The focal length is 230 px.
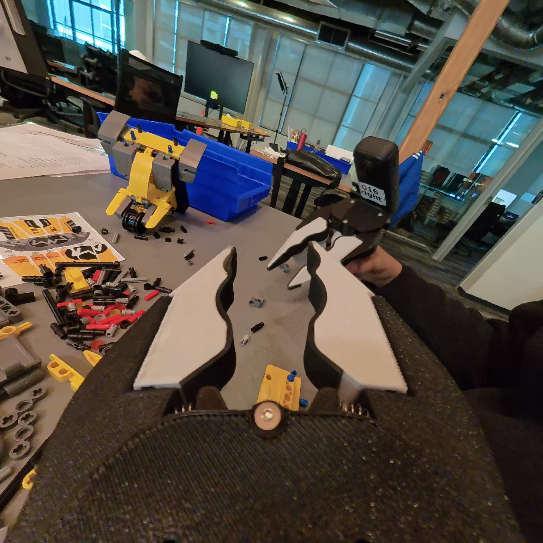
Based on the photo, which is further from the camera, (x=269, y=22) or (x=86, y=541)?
(x=269, y=22)

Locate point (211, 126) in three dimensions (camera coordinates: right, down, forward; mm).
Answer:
(-730, -1780, 2793)

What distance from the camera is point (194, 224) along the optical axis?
0.39 meters

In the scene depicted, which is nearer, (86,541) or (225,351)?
(86,541)

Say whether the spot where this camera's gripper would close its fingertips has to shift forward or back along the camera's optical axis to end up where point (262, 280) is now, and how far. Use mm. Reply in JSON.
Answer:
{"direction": "forward", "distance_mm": 164}

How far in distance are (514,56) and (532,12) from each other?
0.38 metres

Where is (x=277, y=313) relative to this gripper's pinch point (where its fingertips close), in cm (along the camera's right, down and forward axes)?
(0.7, 6.4, 11.8)

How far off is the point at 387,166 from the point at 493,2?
2.89 metres

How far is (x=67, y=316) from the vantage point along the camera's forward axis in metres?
0.18

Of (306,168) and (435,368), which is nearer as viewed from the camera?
(435,368)

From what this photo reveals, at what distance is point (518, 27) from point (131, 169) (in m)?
4.22

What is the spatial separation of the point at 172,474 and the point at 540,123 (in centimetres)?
433.5

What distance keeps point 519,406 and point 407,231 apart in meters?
4.80

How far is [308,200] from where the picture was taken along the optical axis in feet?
12.96

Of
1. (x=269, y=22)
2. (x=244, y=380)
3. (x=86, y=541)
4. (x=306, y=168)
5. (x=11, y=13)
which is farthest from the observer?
(x=269, y=22)

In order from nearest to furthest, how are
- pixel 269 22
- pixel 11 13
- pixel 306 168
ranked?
pixel 11 13, pixel 306 168, pixel 269 22

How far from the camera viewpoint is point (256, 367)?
0.20m

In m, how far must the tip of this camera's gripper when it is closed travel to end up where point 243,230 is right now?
0.29

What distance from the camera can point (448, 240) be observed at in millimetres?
3283

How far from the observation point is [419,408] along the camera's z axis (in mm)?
57

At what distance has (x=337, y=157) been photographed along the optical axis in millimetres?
2337

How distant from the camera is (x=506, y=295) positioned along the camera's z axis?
2407mm

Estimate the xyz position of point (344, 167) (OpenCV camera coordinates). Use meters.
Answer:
(0.702, -1.001, 2.187)

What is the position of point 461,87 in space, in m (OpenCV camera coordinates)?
(3.526, -3.421, 4.236)

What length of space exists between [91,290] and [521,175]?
17.323 feet

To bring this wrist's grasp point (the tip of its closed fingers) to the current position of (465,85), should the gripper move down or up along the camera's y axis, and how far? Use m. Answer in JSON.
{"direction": "up", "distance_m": 3.346}

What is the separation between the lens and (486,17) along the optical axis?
5.777 feet
